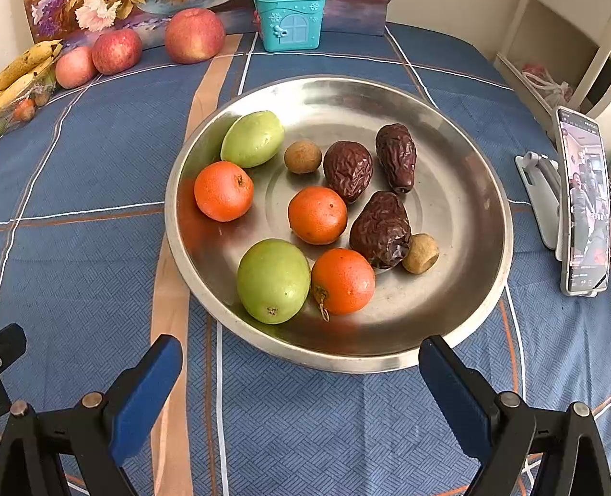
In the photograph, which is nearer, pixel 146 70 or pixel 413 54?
pixel 146 70

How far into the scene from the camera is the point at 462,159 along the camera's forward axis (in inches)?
7.87

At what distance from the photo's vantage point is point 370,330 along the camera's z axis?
0.16 metres

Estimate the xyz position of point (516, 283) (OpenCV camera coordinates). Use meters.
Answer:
(0.156, 0.026, 0.176)

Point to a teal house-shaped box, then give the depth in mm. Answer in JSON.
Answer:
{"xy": [290, 19], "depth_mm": 259}

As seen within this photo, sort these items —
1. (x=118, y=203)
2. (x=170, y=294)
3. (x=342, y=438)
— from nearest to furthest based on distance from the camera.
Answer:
(x=342, y=438) < (x=170, y=294) < (x=118, y=203)

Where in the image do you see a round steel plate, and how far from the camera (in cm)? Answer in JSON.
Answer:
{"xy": [467, 155], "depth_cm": 19.6}

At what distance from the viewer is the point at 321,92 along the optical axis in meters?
0.22

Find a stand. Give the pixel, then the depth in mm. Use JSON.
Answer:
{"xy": [546, 201], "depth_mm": 208}

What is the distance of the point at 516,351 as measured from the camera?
154 mm

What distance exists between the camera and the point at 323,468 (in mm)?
125

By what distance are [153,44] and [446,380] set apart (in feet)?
1.64

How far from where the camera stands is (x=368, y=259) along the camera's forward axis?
0.516 ft

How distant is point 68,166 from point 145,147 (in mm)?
96

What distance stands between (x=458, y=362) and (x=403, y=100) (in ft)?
0.70

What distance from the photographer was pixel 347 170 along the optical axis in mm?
182

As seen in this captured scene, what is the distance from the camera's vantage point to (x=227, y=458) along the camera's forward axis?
0.12 m

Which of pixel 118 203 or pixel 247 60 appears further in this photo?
pixel 247 60

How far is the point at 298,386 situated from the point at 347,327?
0.04m

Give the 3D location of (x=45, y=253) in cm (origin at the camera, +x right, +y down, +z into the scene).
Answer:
(-21.5, 0.3, 17.3)
